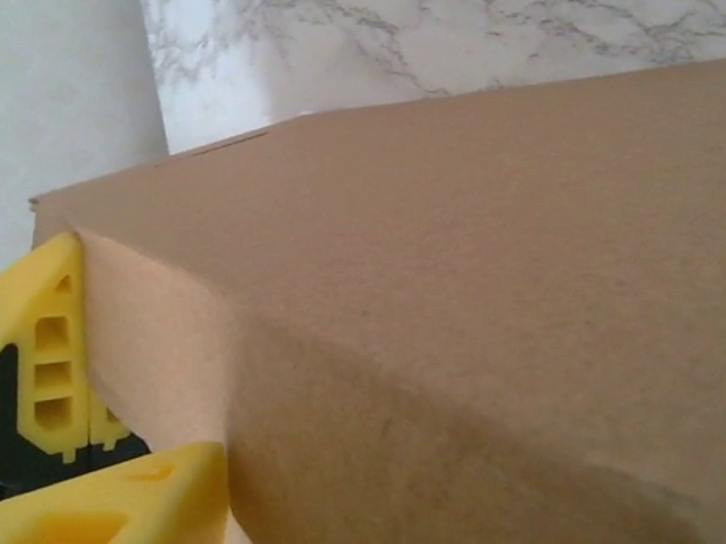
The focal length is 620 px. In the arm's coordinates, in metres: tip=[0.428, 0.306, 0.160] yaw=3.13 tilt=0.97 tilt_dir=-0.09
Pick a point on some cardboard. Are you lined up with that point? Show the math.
Cardboard: pixel (520, 346)
Going straight down, the gripper lands at: (365, 472)
Gap right in the picture ~ 0.024 m
Gap up in the picture ~ 0.032 m
Picture right, in the arm's axes = (cos(yaw), sin(yaw)) = (cos(3.13), sin(3.13)) = (-1.000, 0.012)
Picture up, in the arm's axes = (-sin(yaw), cos(yaw)) = (-0.012, -1.000)
Move = gap right * picture right + gap up * picture up = 0.024 * (-1.000, 0.012) + 0.032 * (-0.012, -1.000) = (-0.024, -0.032) m
Target = tip + move = (0.428, 0.306) + (-0.024, -0.032) = (0.404, 0.274) m
Length of the move = sqrt((-0.024)**2 + (-0.032)**2) = 0.040 m
Lined up (within 0.02 m)? 0.040 >= 0.02, so no
